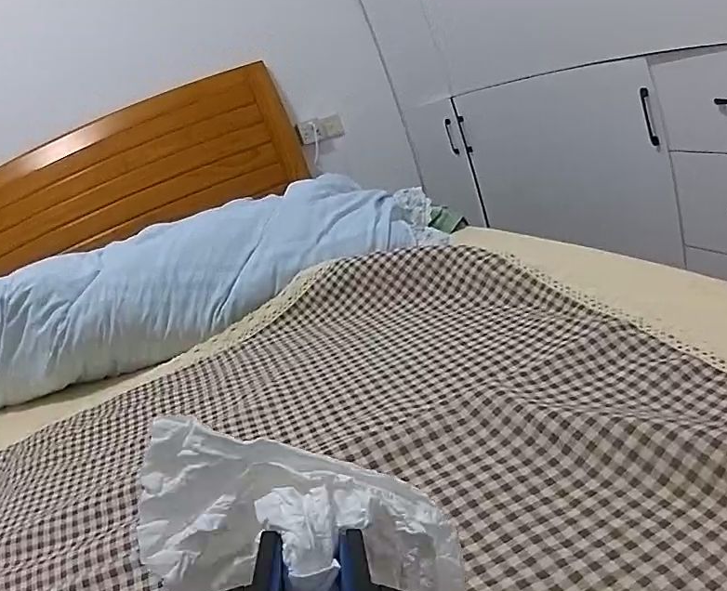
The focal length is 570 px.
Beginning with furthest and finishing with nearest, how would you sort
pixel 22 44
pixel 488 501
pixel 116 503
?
pixel 22 44 > pixel 116 503 > pixel 488 501

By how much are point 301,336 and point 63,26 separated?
179.9 cm

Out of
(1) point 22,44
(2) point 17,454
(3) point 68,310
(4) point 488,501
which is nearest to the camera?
(4) point 488,501

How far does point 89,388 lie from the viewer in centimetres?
87.7

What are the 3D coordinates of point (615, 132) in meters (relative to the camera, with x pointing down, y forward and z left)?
(-0.391, 1.190, -0.575)

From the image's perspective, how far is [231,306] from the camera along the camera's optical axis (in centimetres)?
87.3

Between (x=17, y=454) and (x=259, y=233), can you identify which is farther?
(x=259, y=233)

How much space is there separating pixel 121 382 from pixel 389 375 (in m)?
0.507

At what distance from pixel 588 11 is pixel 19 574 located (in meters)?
1.377

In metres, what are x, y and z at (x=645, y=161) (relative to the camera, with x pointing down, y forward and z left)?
(-0.317, 1.137, -0.619)

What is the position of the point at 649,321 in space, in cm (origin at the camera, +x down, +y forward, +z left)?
(1.4, 50.1, -27.3)

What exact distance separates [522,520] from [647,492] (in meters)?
0.081

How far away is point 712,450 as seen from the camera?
0.948 ft

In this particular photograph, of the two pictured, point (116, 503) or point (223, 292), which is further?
point (223, 292)

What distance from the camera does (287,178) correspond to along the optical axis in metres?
2.027

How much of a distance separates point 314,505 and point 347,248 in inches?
30.71

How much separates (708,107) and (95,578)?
1.180 m

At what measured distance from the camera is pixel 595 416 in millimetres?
373

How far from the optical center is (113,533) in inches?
16.19

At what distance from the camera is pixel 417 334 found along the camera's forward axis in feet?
2.110

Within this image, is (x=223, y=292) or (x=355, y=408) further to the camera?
(x=223, y=292)

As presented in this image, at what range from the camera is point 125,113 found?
1831 mm

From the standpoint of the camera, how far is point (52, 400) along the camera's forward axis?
2.923 feet
